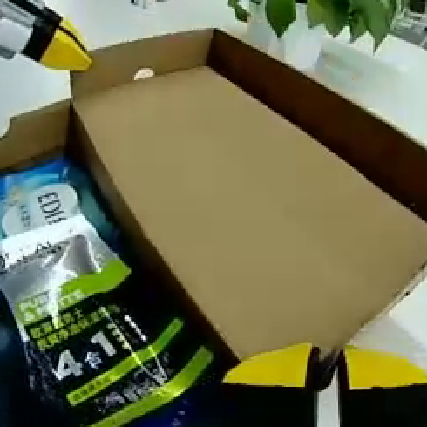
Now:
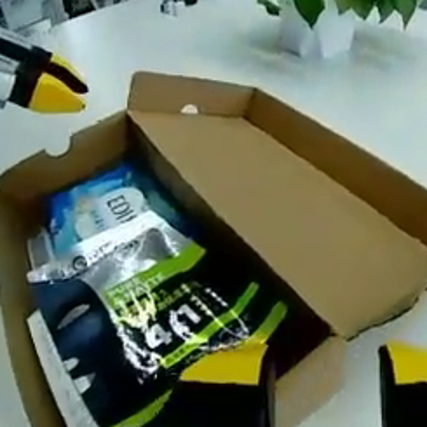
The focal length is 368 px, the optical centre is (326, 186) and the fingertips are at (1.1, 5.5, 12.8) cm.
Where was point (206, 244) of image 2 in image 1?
[132, 264]
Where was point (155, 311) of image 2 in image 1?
[68, 334]
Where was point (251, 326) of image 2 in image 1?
[171, 370]
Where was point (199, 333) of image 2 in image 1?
[112, 369]
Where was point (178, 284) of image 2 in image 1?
[96, 307]
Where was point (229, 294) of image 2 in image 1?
[149, 327]
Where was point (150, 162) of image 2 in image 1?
[87, 159]
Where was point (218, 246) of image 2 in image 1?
[144, 269]
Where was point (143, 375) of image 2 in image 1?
[48, 409]
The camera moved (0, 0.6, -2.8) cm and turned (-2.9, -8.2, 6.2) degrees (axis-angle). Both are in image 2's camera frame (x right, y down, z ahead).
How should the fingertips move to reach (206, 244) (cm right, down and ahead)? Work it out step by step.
In image 1: (132, 264)
Lens distortion: too large to triangulate
Estimated depth ≈ 23.4 cm
Right of the camera ≈ -8.0 cm
Down from the camera ≈ 3.9 cm
From the fingertips = (right, down, depth) − fingertips = (-8.0, 3.9, 23.4) − (1.1, 5.5, 12.8) = (-9.1, -1.6, 10.6) cm
Between the fingers? no
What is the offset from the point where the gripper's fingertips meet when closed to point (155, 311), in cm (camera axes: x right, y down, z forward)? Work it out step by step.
In image 1: (68, 334)
Lens distortion: too large to triangulate
Estimated depth ≈ 18.3 cm
Right of the camera ≈ -9.6 cm
Down from the camera ≈ 7.1 cm
From the fingertips = (right, down, depth) − fingertips = (-9.6, 7.1, 18.3) − (1.1, 5.5, 12.8) = (-10.7, 1.6, 5.5) cm
Between the fingers? no
